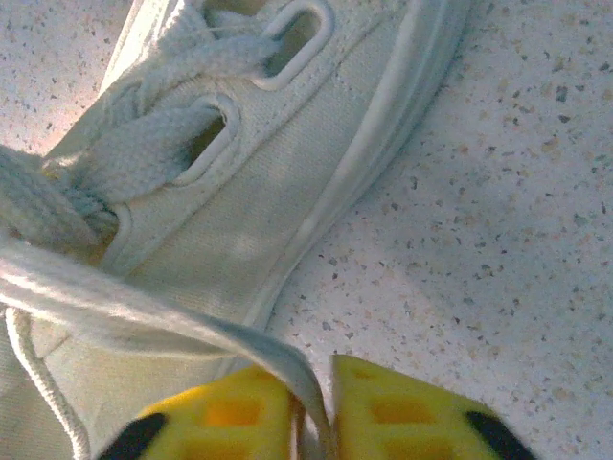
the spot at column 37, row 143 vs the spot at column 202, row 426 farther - The spot at column 37, row 143
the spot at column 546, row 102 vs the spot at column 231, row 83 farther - The spot at column 546, row 102
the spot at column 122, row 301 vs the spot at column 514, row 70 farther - The spot at column 514, row 70
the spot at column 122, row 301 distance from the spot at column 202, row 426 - 1.1 in
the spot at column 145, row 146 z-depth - 3.2 in
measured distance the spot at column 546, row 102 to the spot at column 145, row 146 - 4.7 in
